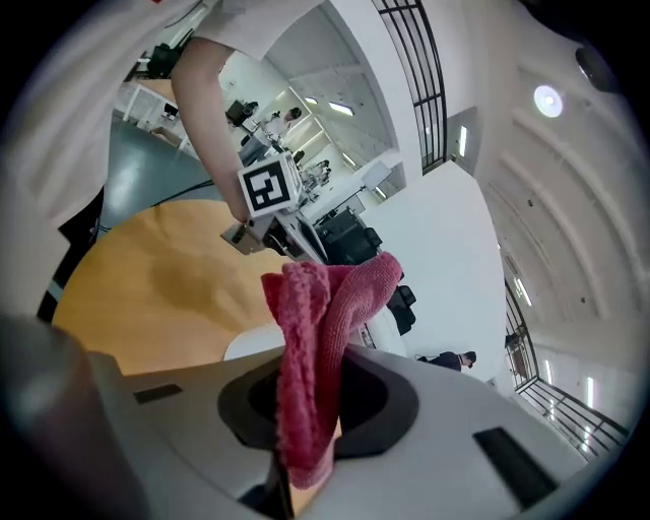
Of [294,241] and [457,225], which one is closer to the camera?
[294,241]

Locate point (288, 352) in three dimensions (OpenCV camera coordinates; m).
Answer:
(-0.017, 0.046, 0.075)

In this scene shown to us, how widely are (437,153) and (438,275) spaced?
2.830 m

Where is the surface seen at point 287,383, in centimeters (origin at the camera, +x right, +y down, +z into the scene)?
(-1.7, 6.0, 6.7)

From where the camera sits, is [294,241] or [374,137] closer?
[294,241]

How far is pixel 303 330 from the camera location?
7.9 cm

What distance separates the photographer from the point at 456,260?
216.0cm

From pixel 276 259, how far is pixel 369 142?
424.0cm

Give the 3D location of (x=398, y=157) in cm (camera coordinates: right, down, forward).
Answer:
(142.7, -201.7, 233.9)

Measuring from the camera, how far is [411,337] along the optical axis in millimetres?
2296

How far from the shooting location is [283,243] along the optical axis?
217mm

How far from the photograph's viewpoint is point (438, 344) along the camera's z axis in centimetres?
205.4

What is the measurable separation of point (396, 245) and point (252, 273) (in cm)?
295.2

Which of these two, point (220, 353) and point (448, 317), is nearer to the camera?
point (220, 353)

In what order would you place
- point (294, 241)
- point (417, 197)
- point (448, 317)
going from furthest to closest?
point (417, 197) → point (448, 317) → point (294, 241)

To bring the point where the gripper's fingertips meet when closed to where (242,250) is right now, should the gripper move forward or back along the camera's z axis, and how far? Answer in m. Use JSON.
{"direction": "forward", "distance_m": 0.125}

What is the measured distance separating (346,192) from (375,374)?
2883mm

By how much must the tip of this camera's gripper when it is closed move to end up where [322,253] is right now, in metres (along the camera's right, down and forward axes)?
(0.008, -0.075, 0.158)

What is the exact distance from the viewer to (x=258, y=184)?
164 mm

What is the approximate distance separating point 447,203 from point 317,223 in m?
2.579

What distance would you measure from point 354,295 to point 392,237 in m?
3.182

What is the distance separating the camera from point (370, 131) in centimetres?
272.4

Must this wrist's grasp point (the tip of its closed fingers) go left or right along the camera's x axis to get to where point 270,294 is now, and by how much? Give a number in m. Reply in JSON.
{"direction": "left", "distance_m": 0.025}

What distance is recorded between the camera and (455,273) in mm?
2137

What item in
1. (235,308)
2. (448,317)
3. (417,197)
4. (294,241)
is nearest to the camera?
(294,241)

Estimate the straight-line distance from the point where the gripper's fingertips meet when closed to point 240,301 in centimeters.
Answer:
27.5

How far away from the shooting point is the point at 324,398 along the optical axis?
0.251 feet
